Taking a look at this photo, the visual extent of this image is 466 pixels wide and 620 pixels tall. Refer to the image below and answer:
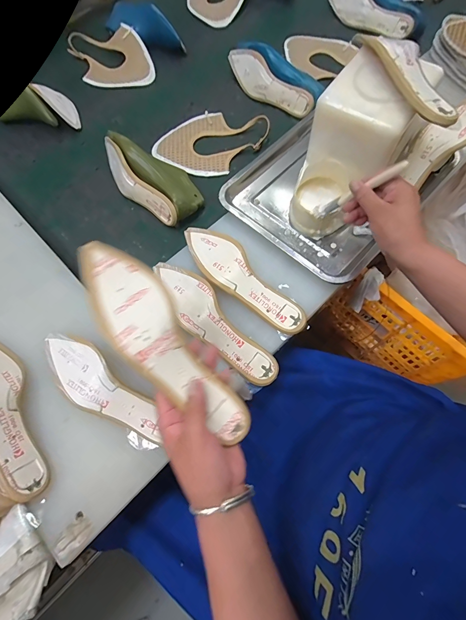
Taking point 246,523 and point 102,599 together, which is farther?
point 102,599

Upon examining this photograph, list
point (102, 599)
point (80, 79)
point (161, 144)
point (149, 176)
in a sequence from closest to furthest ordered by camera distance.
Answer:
point (149, 176) → point (161, 144) → point (80, 79) → point (102, 599)

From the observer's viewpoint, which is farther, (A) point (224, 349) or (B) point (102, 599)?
(B) point (102, 599)

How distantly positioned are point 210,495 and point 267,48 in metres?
0.905

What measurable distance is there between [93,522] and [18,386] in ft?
0.711

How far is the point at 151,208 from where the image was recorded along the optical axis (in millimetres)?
652

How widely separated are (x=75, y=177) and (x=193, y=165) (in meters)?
0.268

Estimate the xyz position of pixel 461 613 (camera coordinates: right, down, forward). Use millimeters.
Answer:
(128, 170, 175)

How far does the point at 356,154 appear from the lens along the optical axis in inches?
18.83

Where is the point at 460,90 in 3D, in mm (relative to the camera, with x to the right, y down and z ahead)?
(511, -494, 707)

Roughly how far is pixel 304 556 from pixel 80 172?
811 mm

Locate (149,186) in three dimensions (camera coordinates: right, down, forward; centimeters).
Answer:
(-16.7, -24.7, 62.8)

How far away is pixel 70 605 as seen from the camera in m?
1.238

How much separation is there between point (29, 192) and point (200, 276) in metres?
0.471

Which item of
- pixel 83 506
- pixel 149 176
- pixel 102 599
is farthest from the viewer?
pixel 102 599

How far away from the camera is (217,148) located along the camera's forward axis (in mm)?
735

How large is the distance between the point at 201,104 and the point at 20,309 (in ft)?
2.116

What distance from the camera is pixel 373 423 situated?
0.381 m

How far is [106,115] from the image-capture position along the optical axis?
2.590 feet

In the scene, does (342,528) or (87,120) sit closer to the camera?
(342,528)

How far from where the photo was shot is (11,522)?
405 mm

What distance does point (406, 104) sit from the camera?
0.421 metres

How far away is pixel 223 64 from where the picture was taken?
823mm
